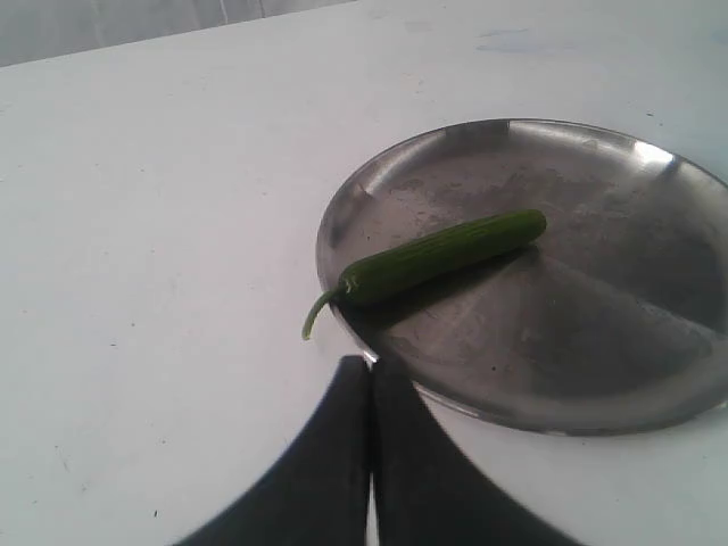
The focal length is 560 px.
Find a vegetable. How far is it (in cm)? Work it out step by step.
Position in the image: (439, 257)
Edge pixels: (312, 308), (541, 212)
Size in the image = sqrt((541 - 312)**2 + (308 - 212)**2) = 248 px
Real size ~ 14.6 cm
Depth = focal length * real size / size in the image = 560 * 14.6 / 248 = 33.0 cm
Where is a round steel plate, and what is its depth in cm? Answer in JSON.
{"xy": [602, 341], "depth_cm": 27.5}
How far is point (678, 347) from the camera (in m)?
0.270
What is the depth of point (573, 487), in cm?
22.7
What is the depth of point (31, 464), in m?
0.252
